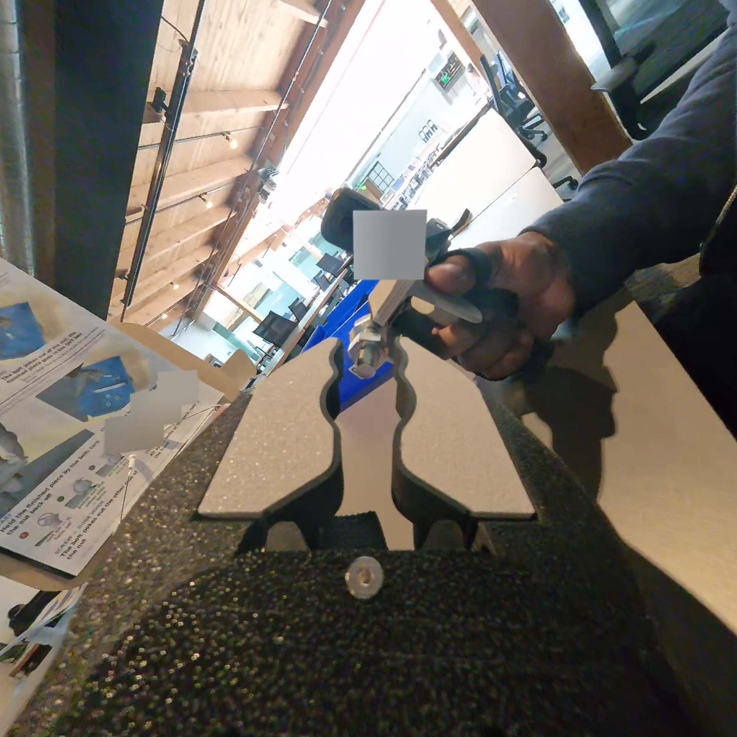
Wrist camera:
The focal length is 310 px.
A straight line from the surface at (117, 162) to the surface at (545, 283) would be 311.3 cm long.
In terms of distance to the camera, between the surface at (364, 399) and the surface at (711, 599) the larger belongs to the surface at (364, 399).
Between the surface at (545, 283) and the surface at (117, 162), the one more in the foreground is the surface at (545, 283).
The camera's distance to the surface at (178, 640) comes out to 4.2 cm.
In this photo, of the surface at (445, 515) and the surface at (78, 89), the one closer to the camera is the surface at (445, 515).
As the crow flies, the surface at (178, 640) to the surface at (711, 599) is 16.5 cm.
